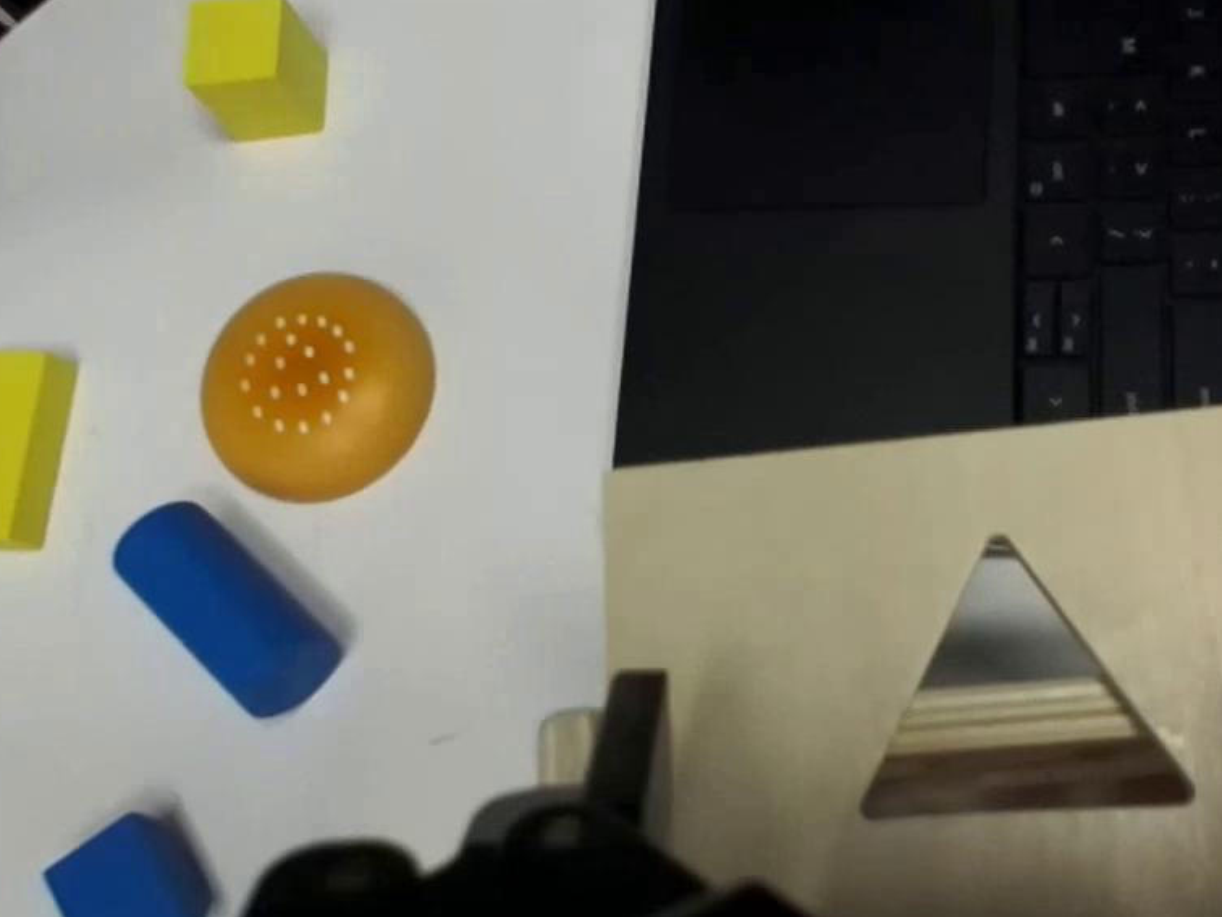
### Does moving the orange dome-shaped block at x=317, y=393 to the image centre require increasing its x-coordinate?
yes

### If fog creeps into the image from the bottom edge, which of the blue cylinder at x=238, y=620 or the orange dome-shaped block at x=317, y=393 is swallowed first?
the blue cylinder

